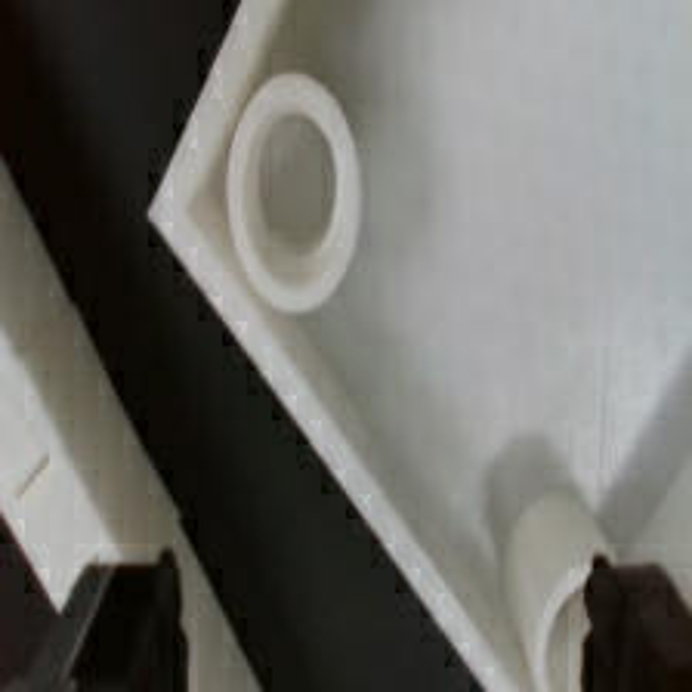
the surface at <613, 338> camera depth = 160 millimeters
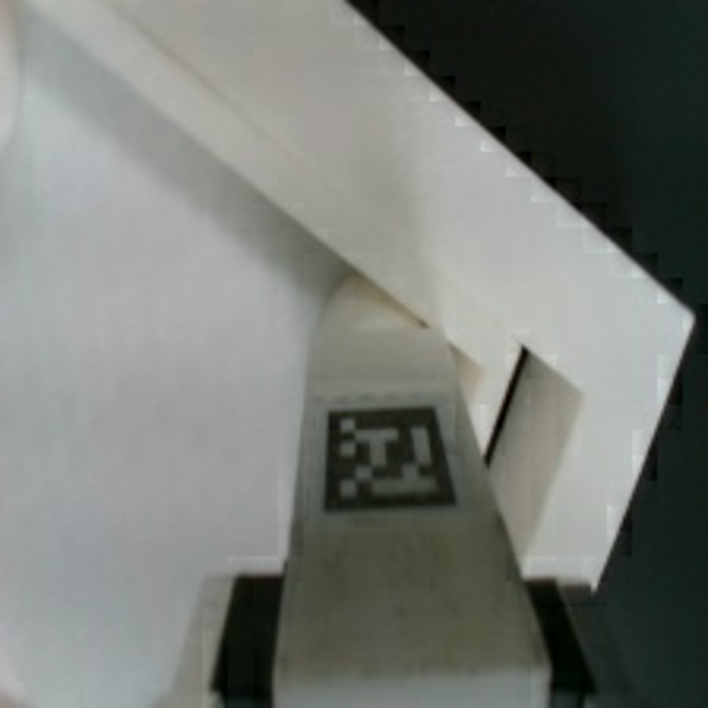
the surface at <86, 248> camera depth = 135 millimeters
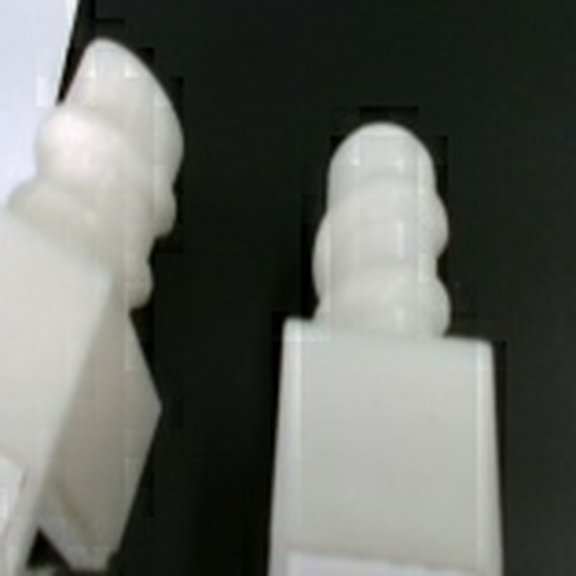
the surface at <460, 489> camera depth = 74 millimeters
